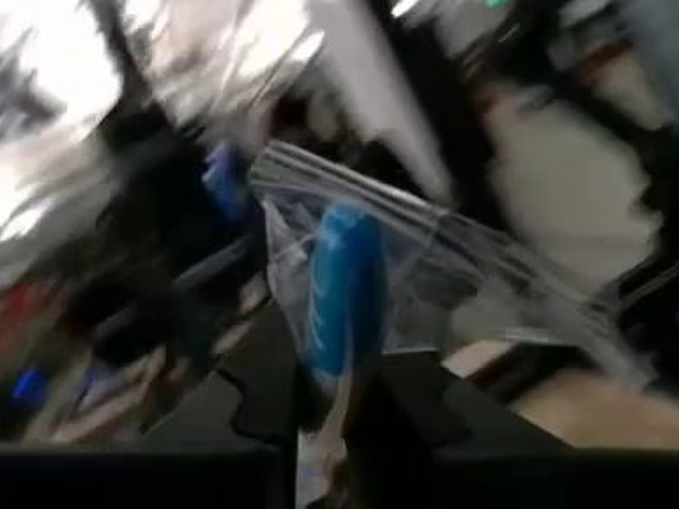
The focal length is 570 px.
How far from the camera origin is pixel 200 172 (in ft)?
1.245

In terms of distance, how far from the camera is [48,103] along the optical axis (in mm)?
4122

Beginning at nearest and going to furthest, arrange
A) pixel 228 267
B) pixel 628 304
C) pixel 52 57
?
pixel 228 267 < pixel 628 304 < pixel 52 57

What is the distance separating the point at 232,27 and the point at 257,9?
8.51 inches

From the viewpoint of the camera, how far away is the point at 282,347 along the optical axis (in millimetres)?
85

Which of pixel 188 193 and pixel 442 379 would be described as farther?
pixel 188 193

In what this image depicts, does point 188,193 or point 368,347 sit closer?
point 368,347

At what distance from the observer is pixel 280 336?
0.293 ft

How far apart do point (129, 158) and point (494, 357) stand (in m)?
0.571

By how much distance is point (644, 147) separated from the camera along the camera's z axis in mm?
749

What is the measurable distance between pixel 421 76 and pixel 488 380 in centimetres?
38.4

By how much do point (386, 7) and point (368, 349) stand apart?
25.62 inches

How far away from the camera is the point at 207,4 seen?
3.722 metres

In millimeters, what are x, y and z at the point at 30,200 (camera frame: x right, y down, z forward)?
(-2541, -442, 4428)

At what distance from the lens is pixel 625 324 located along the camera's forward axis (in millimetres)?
737

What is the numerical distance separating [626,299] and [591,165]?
2876 mm

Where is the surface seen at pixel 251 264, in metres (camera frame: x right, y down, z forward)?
(-0.059, 0.006, 0.380)

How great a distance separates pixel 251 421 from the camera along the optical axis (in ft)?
0.206

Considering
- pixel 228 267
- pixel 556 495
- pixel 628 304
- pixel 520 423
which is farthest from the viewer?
pixel 628 304

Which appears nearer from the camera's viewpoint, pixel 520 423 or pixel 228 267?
pixel 520 423

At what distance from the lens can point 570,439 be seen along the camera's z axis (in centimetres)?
60.5

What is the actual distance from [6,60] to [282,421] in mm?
4347

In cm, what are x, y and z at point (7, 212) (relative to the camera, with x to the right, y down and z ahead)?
(-271.7, -33.8, 438.4)
